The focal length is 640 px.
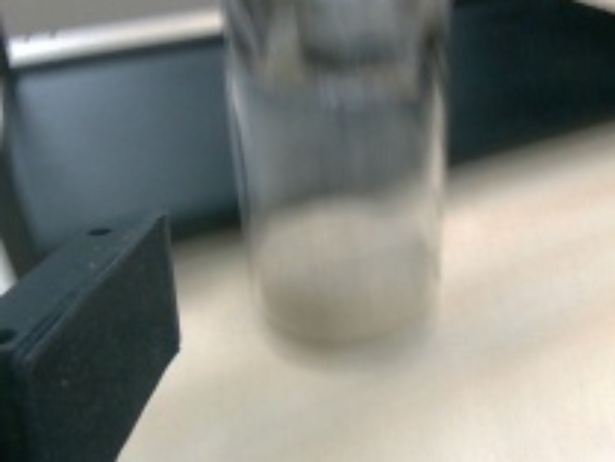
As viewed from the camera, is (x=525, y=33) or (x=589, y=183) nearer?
(x=589, y=183)

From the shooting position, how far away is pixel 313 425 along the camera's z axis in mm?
171

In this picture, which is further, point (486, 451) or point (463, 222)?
point (463, 222)

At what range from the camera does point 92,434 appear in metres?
0.077

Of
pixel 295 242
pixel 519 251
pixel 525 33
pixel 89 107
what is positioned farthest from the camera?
pixel 525 33

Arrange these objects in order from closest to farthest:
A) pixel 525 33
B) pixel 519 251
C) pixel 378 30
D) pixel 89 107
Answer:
pixel 378 30, pixel 519 251, pixel 89 107, pixel 525 33

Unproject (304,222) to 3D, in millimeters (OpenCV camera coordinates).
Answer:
(0, -3, 179)

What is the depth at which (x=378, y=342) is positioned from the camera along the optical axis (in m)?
0.195

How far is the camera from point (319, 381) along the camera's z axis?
7.27 inches

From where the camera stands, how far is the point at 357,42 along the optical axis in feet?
0.490

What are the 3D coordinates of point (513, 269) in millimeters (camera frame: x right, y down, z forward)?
(73, 14, 220)

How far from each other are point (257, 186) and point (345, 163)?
0.030m

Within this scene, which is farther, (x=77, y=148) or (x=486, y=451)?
(x=77, y=148)

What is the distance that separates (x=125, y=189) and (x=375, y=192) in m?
0.135

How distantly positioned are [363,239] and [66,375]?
11.6cm

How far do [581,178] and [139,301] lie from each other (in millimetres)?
235

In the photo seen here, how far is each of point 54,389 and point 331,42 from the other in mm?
106

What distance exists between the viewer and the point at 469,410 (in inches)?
6.68

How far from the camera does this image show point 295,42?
153mm

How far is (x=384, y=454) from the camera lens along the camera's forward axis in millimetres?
161

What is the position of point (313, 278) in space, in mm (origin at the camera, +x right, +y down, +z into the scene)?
(2, 13, 187)

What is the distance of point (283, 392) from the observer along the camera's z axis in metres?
0.183

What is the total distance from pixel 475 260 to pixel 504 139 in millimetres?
81
